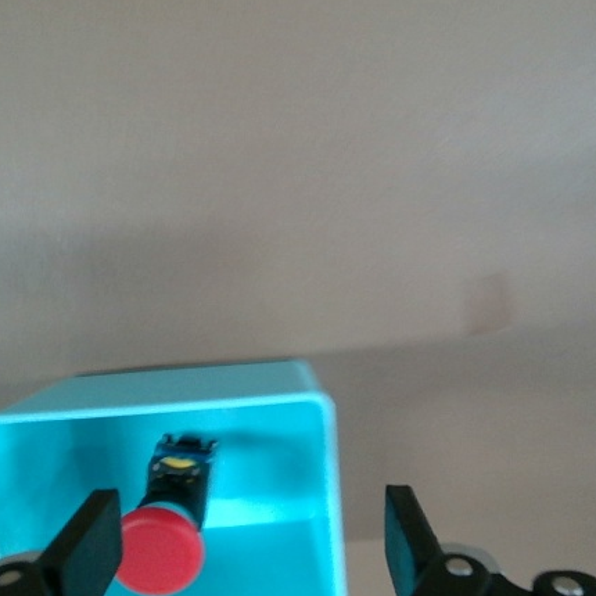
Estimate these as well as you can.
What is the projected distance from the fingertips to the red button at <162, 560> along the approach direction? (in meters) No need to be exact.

0.05 m

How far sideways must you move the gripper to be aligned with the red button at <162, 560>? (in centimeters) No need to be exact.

4 cm left

